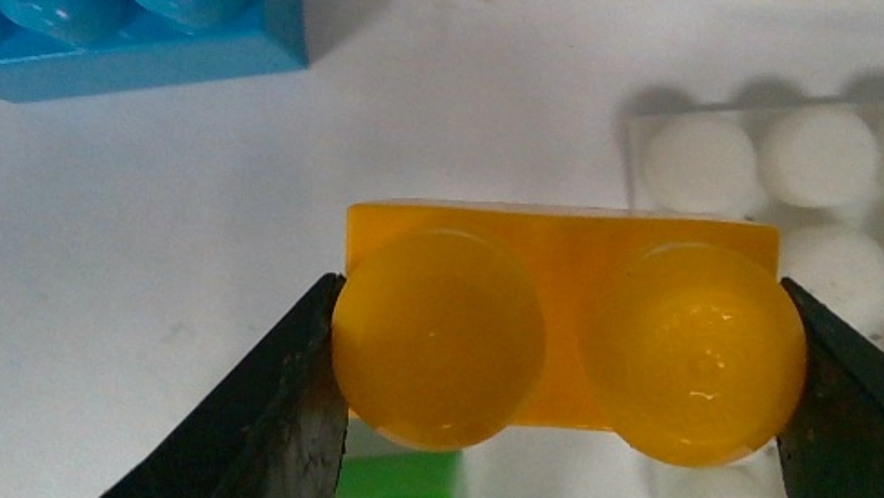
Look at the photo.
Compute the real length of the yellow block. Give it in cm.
5.7cm.
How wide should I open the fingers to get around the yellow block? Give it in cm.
2.9cm.
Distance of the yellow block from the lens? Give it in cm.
8.5cm.
